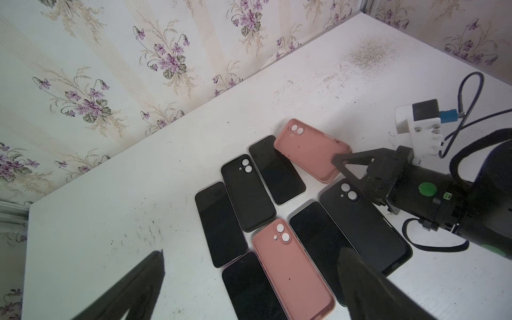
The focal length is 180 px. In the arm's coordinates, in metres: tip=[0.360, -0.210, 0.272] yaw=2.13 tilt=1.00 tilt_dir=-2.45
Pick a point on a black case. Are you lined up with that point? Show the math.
Black case: at (363, 224)
Going straight down, the gripper lands at: (278, 266)
Error right in the picture ≈ 0.154 m
Error up in the picture ≈ 0.060 m
Picture right, in the arm's axes = (cos(yaw), sin(yaw)) = (cos(2.13), sin(2.13)) = (-0.531, 0.848)
Picture up, in the arm's axes = (-sin(yaw), cos(yaw)) = (-0.848, -0.531)
Move = error right * picture right + error up * picture up = 0.154 * (-0.531, 0.848) + 0.060 * (-0.848, -0.531) = (-0.133, 0.099) m
New position = tip + move = (0.360, -0.210) + (-0.133, 0.099) = (0.227, -0.111) m
Length of the move = sqrt((-0.133)^2 + 0.099^2) = 0.166 m
Lined up (within 0.02 m)? 0.166 >= 0.02, so no
